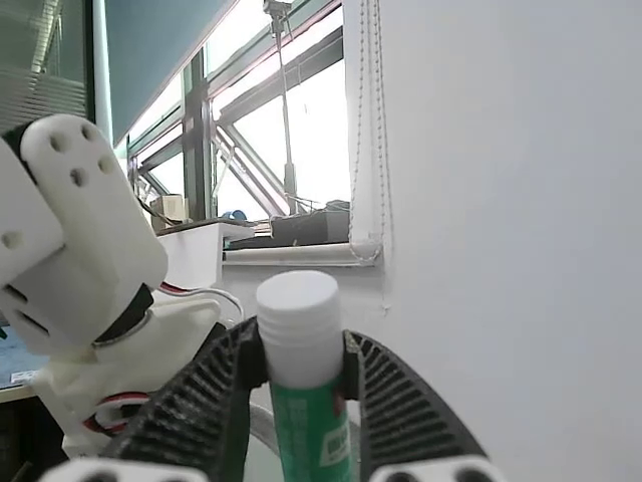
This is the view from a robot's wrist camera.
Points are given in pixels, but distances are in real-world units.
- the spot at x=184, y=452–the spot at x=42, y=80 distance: 136.7 inches
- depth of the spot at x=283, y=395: 4.7 inches
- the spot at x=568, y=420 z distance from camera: 16.6 inches
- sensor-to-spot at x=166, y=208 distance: 68.5 inches
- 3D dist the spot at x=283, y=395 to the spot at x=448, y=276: 17.4 inches
